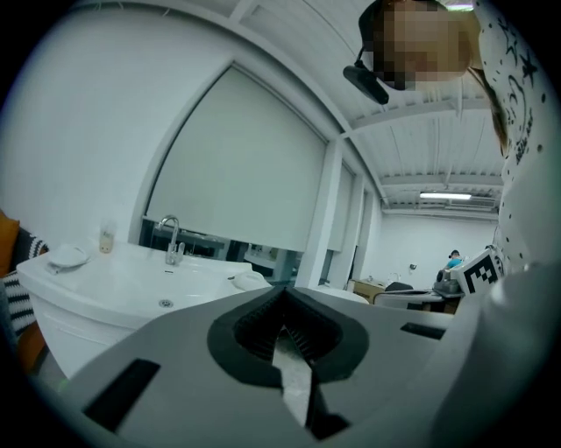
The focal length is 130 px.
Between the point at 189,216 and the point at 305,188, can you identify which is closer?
the point at 189,216

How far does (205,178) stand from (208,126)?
0.26m

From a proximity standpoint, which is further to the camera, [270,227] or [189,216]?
[270,227]

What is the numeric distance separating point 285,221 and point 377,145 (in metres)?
1.74

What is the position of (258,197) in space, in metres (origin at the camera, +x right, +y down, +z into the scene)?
(-0.128, -0.142, 0.721)

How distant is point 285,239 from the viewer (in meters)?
0.87

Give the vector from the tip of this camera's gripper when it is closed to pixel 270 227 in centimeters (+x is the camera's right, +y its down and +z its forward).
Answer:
(-7.2, -2.7, 68.1)

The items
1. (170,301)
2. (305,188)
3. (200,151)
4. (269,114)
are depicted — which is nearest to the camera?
(170,301)

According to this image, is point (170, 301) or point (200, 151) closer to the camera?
point (170, 301)

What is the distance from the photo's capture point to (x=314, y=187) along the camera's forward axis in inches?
38.65

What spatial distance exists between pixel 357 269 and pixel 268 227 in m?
1.68

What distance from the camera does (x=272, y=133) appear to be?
0.71m

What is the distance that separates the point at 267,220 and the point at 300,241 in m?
0.32

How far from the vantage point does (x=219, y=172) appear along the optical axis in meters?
0.58

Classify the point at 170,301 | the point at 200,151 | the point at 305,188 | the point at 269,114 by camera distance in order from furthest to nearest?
the point at 305,188, the point at 269,114, the point at 200,151, the point at 170,301

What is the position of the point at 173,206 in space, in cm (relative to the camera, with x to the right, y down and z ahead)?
(-47.3, -7.0, 48.7)

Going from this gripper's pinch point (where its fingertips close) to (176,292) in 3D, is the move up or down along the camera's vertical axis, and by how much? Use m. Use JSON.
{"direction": "down", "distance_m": 0.172}

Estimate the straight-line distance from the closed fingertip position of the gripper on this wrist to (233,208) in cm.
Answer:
60.9

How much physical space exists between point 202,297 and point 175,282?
109 millimetres

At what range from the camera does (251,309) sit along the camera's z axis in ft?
0.22

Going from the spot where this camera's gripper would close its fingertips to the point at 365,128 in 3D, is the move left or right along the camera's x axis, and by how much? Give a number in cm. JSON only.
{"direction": "right", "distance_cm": 93.4}

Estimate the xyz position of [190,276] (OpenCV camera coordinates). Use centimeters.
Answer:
(-33.7, 20.3, 41.5)

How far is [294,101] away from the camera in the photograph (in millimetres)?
780

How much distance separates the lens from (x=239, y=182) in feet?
2.13

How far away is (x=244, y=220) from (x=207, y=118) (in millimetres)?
560

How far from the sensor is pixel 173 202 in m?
0.48

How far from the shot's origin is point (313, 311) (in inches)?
2.74
